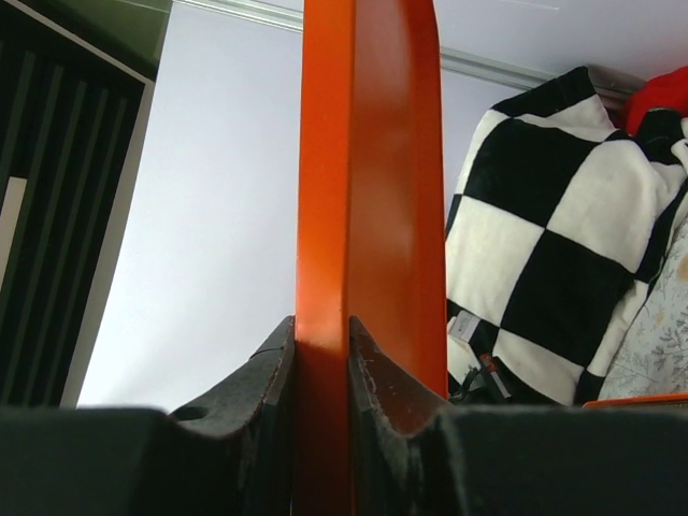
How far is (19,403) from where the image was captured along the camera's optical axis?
2307mm

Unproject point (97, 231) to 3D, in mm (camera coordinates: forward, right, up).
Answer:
(2429, -1324, 141)

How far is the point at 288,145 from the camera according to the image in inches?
36.29

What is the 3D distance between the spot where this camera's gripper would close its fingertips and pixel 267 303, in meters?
0.820

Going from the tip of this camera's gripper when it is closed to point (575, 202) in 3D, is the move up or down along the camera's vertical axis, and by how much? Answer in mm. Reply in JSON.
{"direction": "up", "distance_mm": 93}

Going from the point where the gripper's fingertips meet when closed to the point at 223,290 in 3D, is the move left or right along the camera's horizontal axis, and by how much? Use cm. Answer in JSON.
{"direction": "left", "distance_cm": 24.8}

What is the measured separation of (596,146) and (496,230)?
0.168 m

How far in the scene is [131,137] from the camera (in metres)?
2.422

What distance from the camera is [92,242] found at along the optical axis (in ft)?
7.955

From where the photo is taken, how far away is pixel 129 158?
7.999 ft

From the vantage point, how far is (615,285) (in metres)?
0.623

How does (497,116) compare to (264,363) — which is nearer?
(264,363)

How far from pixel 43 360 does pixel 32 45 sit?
1.543 metres

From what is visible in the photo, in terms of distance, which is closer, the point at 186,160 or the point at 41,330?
the point at 186,160

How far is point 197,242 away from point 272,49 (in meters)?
0.417

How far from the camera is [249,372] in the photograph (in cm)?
9.3

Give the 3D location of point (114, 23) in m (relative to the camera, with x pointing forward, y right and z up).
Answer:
(1.881, -0.952, 0.973)

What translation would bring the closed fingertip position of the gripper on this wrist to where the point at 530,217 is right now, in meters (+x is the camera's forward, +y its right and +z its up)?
(0.504, 0.264, 0.076)

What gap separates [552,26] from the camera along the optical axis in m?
0.637

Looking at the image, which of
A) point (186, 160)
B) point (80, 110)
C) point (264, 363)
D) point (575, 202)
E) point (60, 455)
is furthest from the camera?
point (80, 110)

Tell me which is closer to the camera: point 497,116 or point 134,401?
point 497,116

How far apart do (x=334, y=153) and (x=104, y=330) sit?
1.073 meters

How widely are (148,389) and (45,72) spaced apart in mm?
1636

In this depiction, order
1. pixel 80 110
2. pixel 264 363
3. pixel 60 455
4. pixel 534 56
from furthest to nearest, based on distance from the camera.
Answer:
pixel 80 110
pixel 534 56
pixel 264 363
pixel 60 455

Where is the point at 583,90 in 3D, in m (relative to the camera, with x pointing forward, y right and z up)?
(0.729, 0.367, 0.257)

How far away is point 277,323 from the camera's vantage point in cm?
95.0

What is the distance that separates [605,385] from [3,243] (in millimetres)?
2254
